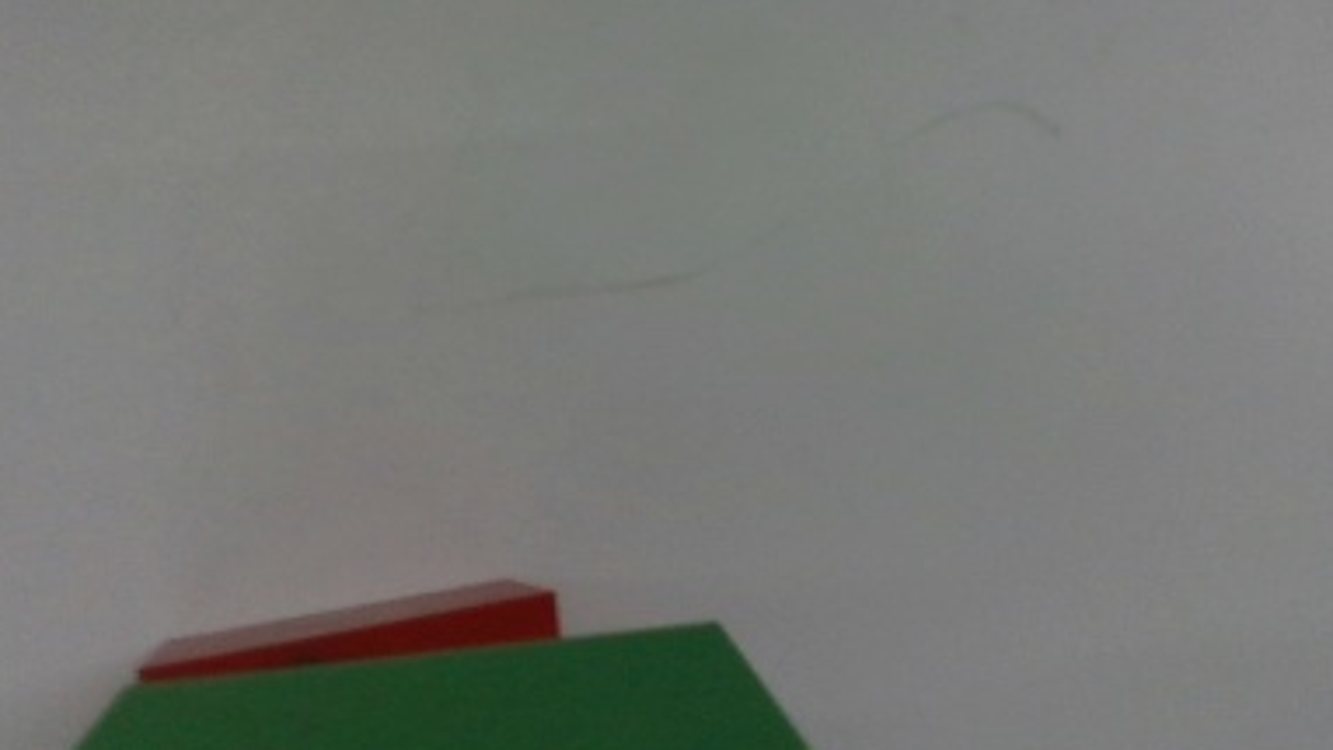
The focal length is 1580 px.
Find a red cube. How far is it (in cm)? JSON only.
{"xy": [357, 626], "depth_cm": 22.1}
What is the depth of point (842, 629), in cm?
24.2
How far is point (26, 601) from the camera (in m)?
0.23
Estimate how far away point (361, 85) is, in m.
0.24
